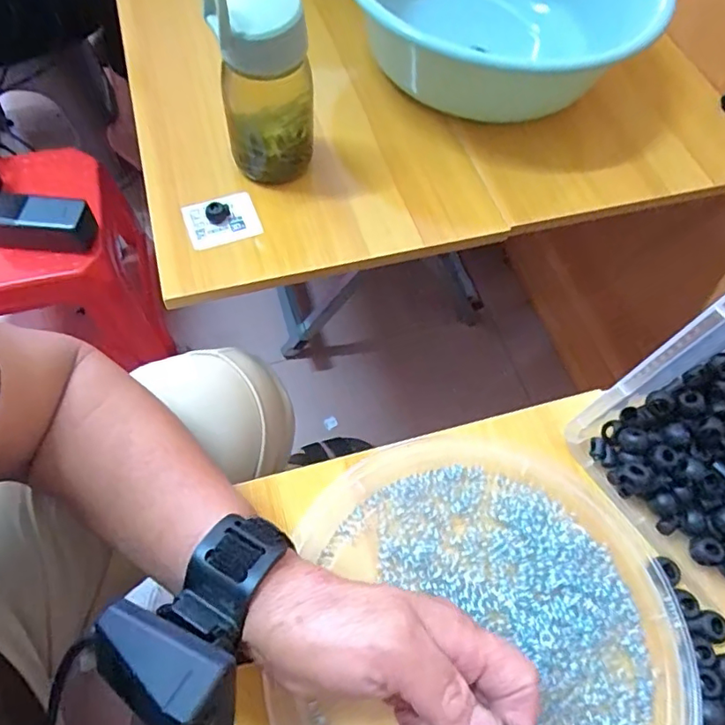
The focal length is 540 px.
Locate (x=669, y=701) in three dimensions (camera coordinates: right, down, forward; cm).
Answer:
(17.1, 18.8, 31.3)

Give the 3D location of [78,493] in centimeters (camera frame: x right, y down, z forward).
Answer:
(-15.8, 7.3, 29.6)

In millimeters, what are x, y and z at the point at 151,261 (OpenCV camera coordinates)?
(-419, -201, 1053)

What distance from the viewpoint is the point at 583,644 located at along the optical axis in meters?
0.320

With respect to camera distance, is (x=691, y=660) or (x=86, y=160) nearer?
(x=691, y=660)

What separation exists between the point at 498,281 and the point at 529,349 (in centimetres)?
17.3

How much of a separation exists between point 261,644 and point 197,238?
31.9 centimetres

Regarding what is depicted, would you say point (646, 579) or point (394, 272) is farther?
point (394, 272)

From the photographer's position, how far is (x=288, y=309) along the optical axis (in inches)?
33.29

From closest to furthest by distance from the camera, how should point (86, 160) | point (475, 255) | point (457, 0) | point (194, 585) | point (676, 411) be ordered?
point (194, 585) < point (676, 411) < point (457, 0) < point (86, 160) < point (475, 255)

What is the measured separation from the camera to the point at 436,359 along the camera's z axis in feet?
3.359

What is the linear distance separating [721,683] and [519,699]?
0.166m

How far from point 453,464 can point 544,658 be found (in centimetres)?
11.9

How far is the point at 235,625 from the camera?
0.792 feet

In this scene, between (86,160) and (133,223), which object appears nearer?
(86,160)

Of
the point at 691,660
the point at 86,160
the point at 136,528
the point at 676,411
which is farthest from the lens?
the point at 86,160

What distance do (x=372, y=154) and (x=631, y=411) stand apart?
12.41 inches

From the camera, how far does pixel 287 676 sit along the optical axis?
0.236m

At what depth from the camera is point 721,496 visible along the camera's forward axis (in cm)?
34.9

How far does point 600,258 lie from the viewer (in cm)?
91.4

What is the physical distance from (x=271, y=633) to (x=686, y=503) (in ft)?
0.908

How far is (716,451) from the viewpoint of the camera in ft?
1.183

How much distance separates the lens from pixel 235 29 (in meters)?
0.353
